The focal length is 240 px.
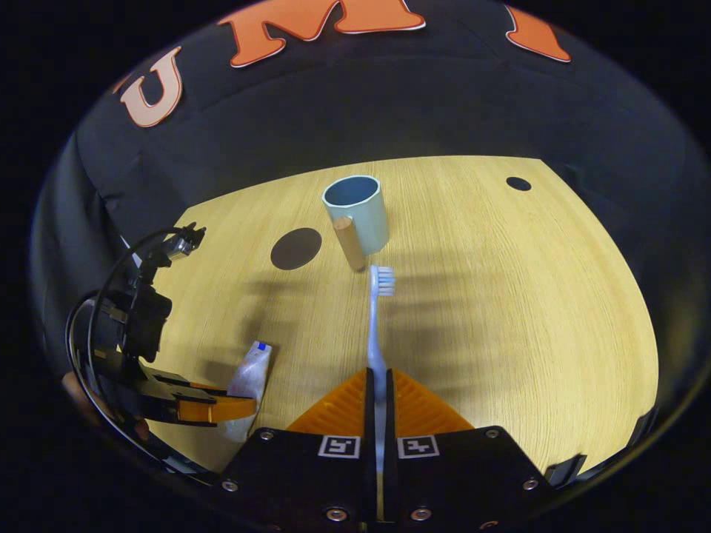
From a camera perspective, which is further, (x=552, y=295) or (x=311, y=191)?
(x=311, y=191)

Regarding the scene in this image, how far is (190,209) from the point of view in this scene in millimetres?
679

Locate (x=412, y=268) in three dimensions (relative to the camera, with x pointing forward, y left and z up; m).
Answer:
(0.303, -0.074, -0.003)

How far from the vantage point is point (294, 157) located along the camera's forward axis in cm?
51.0

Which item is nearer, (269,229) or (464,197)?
(464,197)

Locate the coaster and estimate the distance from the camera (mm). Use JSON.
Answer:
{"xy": [295, 248], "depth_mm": 389}

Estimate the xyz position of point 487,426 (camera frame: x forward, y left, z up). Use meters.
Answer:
(0.154, -0.125, -0.178)

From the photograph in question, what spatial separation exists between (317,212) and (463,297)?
0.31 meters

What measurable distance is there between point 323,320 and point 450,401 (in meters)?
0.18

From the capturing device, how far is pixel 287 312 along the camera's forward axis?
0.31 metres

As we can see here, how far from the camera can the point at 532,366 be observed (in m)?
0.18

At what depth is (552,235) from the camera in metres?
0.27

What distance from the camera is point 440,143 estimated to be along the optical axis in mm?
434

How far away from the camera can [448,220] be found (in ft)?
1.12

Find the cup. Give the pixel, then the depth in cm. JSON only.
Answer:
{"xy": [357, 211], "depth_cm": 27.7}

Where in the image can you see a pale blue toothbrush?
(375,326)

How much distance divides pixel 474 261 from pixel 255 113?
1.763 ft

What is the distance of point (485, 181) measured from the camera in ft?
1.26

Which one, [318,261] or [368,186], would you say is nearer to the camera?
[368,186]

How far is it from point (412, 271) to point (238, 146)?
0.53 m
